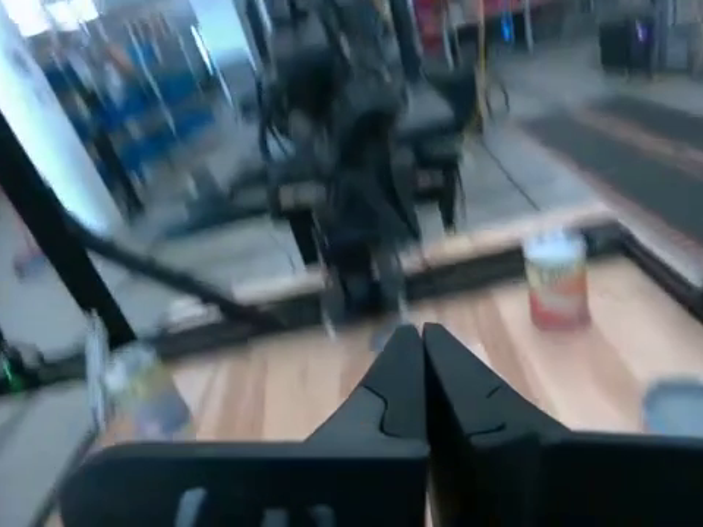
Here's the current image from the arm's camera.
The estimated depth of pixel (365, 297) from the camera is 0.66 metres.
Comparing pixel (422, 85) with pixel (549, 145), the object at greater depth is pixel (549, 145).
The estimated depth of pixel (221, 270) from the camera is 3.00 metres.
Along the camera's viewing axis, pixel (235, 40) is 4.70 metres out.
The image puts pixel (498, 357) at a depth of 0.54 metres.
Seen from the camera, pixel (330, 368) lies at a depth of 0.60 metres.
